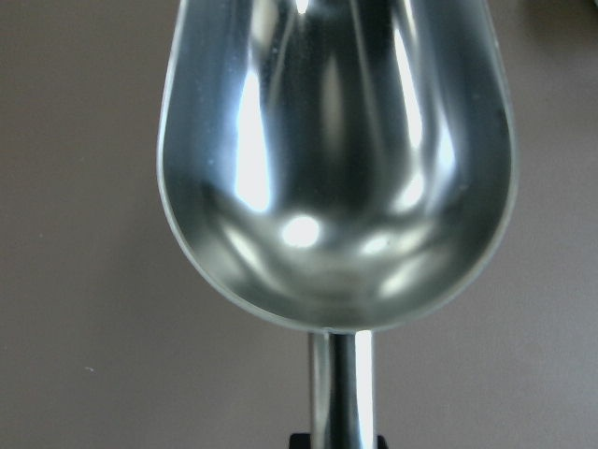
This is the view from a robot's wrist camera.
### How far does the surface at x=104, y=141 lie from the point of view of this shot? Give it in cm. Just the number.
29.2

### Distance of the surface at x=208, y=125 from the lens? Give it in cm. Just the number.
10.2

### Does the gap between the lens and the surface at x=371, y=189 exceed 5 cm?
yes

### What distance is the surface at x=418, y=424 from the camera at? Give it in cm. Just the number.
30.0

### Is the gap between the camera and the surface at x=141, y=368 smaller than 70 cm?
yes

